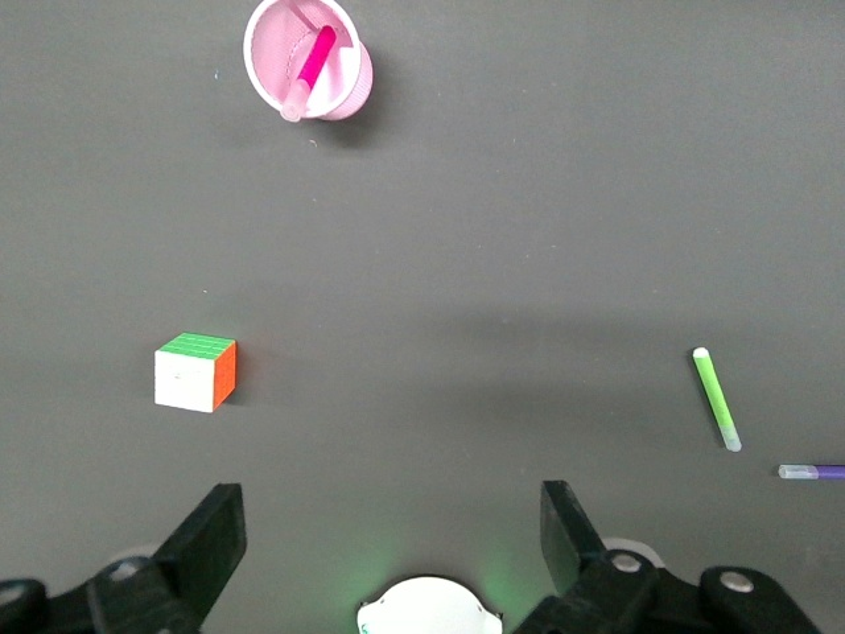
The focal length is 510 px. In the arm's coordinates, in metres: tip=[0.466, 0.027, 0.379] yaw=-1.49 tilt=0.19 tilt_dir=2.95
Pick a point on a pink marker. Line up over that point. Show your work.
Pink marker: at (313, 68)
Spot straight below the gripper: (435, 283)
Offset right in the image ~ -0.094 m
Offset up in the image ~ 0.193 m
Image right, in the arm's axes = (cos(yaw), sin(yaw)) = (cos(-1.49), sin(-1.49)) = (0.081, -0.997)
Image up, in the arm's axes = (-sin(yaw), cos(yaw)) = (0.997, 0.081)
Move = offset right * image right + offset up * image up = -0.094 * (0.081, -0.997) + 0.193 * (0.997, 0.081) = (0.185, 0.109) m
Target = tip + move = (0.466, 0.027) + (0.185, 0.109) = (0.651, 0.136) m
Length of the move = sqrt(0.185**2 + 0.109**2) = 0.215 m
Lined up already (within 0.02 m)? 0.215 >= 0.02, so no
